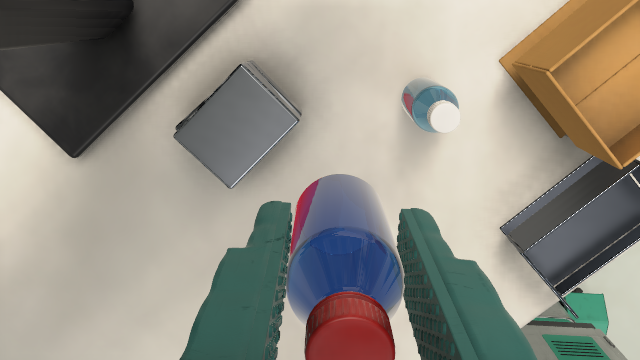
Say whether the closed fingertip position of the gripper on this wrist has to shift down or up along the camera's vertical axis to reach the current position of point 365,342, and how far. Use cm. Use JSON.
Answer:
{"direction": "down", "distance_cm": 2.2}

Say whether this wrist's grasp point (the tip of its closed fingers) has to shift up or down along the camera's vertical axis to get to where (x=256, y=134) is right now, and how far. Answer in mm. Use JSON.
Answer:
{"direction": "up", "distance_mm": 60}

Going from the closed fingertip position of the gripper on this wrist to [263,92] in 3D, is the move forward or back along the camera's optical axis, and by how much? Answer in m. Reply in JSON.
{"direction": "forward", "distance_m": 0.271}

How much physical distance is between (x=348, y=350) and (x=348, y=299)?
13 mm

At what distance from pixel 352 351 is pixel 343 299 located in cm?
1.4

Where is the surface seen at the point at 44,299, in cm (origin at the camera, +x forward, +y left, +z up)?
(60.1, 29.4, -12.8)

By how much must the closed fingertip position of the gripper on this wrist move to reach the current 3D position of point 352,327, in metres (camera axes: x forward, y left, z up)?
(-0.063, 0.000, -0.017)

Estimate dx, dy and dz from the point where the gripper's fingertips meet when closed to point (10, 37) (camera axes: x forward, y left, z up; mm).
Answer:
(130, 194, 106)

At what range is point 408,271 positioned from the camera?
17.8 centimetres

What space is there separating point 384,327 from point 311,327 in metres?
0.019

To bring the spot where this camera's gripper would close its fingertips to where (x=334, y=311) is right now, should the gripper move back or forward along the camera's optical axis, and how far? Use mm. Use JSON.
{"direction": "back", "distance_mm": 60}

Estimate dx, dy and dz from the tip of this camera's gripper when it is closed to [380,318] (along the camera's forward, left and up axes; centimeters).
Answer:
(-5.9, -0.7, -1.6)

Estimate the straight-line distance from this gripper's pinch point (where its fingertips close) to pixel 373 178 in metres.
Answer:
0.357

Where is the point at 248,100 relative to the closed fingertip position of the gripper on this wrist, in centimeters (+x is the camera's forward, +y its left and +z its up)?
(27.3, 7.0, 8.8)

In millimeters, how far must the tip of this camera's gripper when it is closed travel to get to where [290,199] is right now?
363

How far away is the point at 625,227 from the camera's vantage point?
570 millimetres

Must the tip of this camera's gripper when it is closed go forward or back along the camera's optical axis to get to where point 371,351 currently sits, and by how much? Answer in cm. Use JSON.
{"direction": "back", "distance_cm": 6.1}

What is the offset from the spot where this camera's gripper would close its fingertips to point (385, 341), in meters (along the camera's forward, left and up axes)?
(-0.062, -0.008, -0.021)

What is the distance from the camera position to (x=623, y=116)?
45.9cm

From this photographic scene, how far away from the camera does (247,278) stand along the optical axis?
0.460ft
